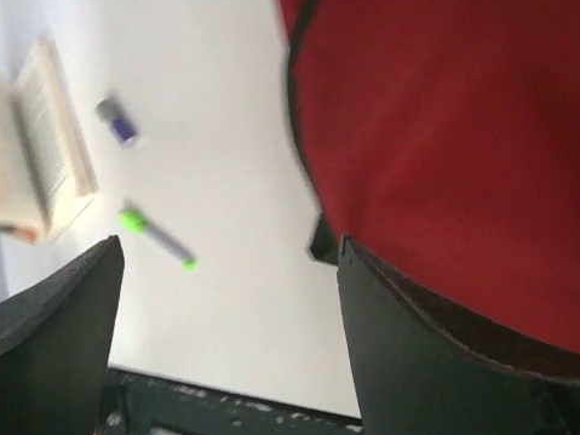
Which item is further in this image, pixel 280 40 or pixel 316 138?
pixel 280 40

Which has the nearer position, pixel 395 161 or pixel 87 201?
pixel 395 161

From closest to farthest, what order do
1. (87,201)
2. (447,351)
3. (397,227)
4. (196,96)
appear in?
(447,351) < (397,227) < (196,96) < (87,201)

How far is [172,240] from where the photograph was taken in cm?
47.3

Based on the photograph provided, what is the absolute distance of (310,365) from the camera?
0.381m

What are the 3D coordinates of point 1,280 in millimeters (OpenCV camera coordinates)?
(-486, 107, 838)

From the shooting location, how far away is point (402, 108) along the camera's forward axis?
259mm

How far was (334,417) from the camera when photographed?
14.65 inches

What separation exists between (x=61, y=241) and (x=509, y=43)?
0.563 metres

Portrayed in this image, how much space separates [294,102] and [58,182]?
0.403 meters

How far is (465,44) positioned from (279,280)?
0.213m

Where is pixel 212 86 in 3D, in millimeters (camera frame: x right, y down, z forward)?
(-63, -105, 412)

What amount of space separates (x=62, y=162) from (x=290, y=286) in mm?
336

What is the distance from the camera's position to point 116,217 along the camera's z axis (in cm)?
53.5

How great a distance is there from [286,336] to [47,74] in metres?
0.434

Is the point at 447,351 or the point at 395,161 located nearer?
the point at 447,351

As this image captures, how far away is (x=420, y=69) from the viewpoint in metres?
0.252

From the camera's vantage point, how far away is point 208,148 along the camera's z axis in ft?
1.390

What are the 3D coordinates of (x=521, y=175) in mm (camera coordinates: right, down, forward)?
(101, -19, 240)

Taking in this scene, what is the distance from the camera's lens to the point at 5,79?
2.294 feet

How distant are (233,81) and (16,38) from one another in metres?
0.445

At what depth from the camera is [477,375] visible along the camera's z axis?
0.070 metres

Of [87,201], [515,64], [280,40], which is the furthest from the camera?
[87,201]
